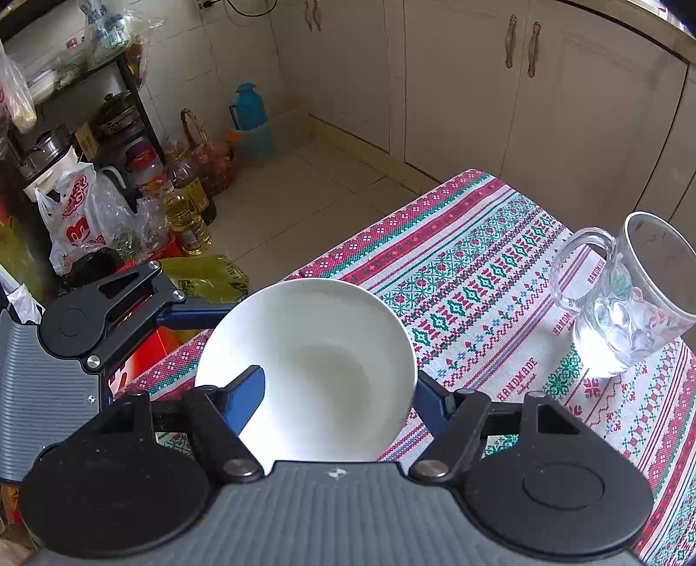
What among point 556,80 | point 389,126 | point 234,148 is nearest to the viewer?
point 556,80

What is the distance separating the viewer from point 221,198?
1.243 m

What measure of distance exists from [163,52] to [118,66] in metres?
0.346

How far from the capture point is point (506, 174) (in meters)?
0.755

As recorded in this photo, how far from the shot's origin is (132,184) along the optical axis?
105.4cm

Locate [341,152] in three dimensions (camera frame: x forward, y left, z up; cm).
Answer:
(133.9, -1.1, 65.6)

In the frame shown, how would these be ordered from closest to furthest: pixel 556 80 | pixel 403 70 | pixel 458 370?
pixel 458 370 → pixel 556 80 → pixel 403 70

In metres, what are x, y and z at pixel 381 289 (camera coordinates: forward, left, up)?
(0.238, -0.031, 0.008)

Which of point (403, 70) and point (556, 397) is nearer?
point (556, 397)

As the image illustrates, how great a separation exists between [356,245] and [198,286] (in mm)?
571

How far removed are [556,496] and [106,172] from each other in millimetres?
1360

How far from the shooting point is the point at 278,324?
0.169 meters

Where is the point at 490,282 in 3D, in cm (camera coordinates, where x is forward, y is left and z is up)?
(23.2, -11.7, 1.3)

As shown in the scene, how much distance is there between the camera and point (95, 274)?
0.701m

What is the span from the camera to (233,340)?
0.523ft

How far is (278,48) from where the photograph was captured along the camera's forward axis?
3.833 feet

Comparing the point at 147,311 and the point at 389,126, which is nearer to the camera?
the point at 147,311

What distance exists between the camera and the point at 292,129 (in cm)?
133.3

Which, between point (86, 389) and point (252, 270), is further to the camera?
point (252, 270)

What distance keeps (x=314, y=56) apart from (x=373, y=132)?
1.408ft

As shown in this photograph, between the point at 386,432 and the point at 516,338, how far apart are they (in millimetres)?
132

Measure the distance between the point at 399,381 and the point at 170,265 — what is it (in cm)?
72.4

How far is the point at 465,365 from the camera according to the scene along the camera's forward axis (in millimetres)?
198
